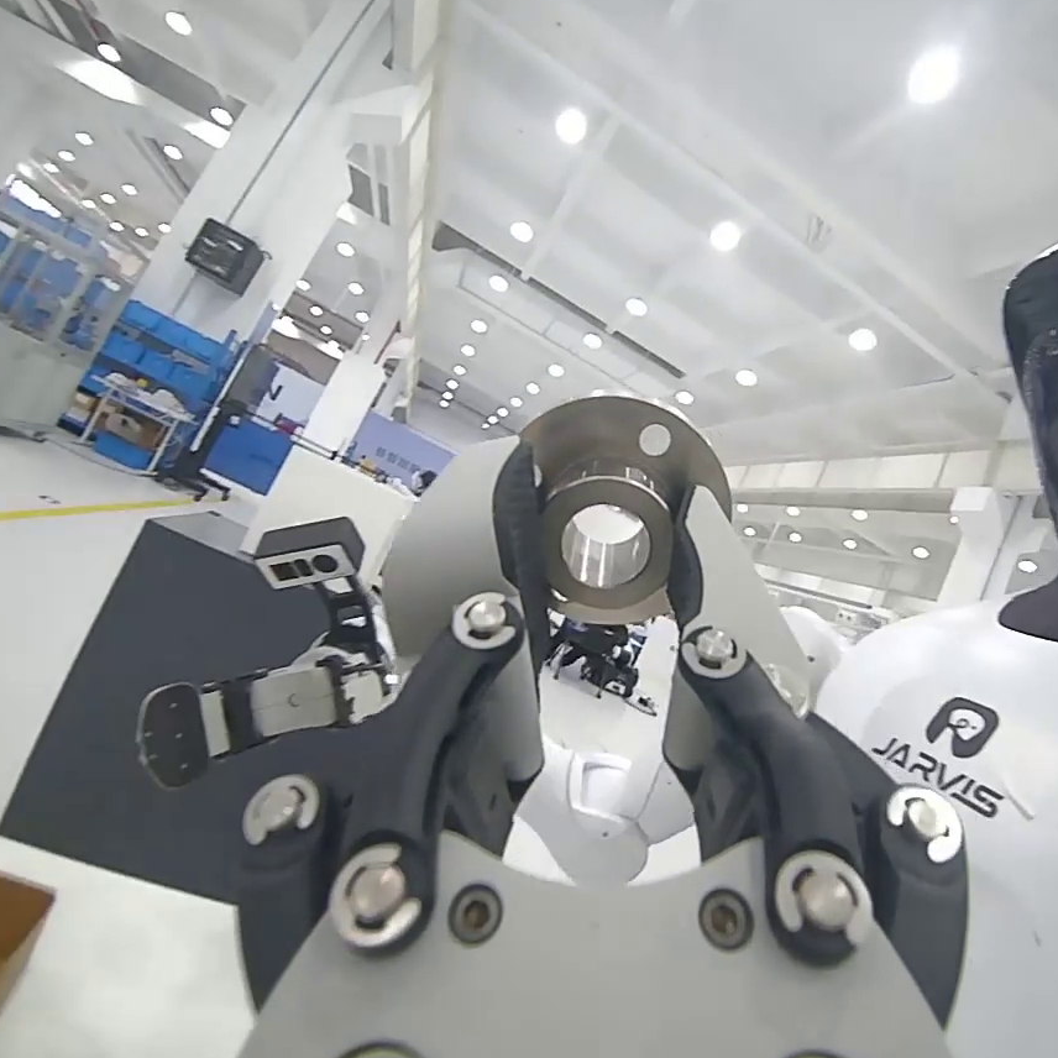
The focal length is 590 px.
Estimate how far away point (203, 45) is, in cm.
535.5
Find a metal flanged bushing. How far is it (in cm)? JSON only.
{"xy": [622, 466], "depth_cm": 13.1}
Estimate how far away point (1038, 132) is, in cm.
381.6
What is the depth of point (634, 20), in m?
4.337
